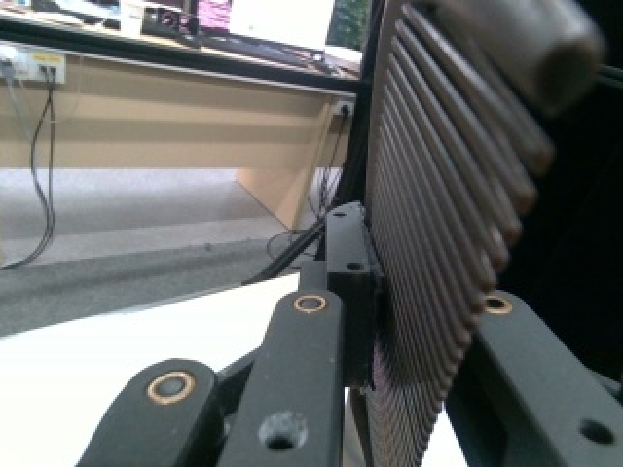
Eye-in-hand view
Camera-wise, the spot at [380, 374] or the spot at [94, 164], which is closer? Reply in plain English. Comparing the spot at [380, 374] and the spot at [94, 164], the smaller distance from the camera belongs to the spot at [380, 374].
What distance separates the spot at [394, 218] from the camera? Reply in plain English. The estimated depth of the spot at [394, 218] from the camera is 0.087 meters.
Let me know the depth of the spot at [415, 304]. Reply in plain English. In camera coordinates, the spot at [415, 304] has a depth of 0.073 meters.
